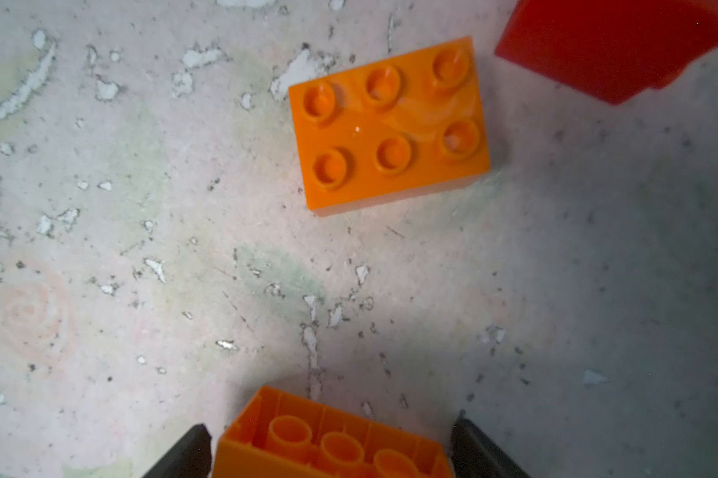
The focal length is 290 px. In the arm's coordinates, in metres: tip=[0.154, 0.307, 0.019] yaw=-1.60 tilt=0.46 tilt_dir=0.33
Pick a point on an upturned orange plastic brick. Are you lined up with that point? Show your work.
Upturned orange plastic brick: at (332, 471)
Spot straight below the gripper: (325, 434)
Gap right in the picture ≈ 0.005 m
Gap up in the picture ≈ 0.001 m
Picture right, in the arm's axes = (cos(yaw), sin(yaw)) = (cos(-1.60), sin(-1.60)) = (-0.029, -1.000)
Picture up, in the arm's axes = (-sin(yaw), cos(yaw)) = (1.000, -0.029)
Move = gap right × picture right + gap up × picture up = 0.005 × (-0.029, -1.000) + 0.001 × (1.000, -0.029) = (0.001, -0.005) m
Goal = tip + move = (0.154, 0.307) + (0.001, -0.005) = (0.155, 0.302) m
Distance to move = √(0.001² + (-0.005)²) = 0.005 m
Lined up (within 0.02 m)? 0.005 < 0.02, so yes
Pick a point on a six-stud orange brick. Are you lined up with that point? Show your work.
Six-stud orange brick: at (391, 129)
Spot straight below the gripper: (325, 434)
Gap right in the picture ≈ 0.019 m
Gap up in the picture ≈ 0.085 m
Picture right, in the arm's axes = (cos(yaw), sin(yaw)) = (cos(-1.60), sin(-1.60)) = (-0.029, -1.000)
Picture up, in the arm's axes = (-sin(yaw), cos(yaw)) = (1.000, -0.029)
Move = gap right × picture right + gap up × picture up = 0.019 × (-0.029, -1.000) + 0.085 × (1.000, -0.029) = (0.084, -0.021) m
Goal = tip + move = (0.154, 0.307) + (0.084, -0.021) = (0.238, 0.286) m
Distance to move = √(0.084² + (-0.021)²) = 0.087 m
Lined up (within 0.02 m)? 0.087 ≥ 0.02, so no
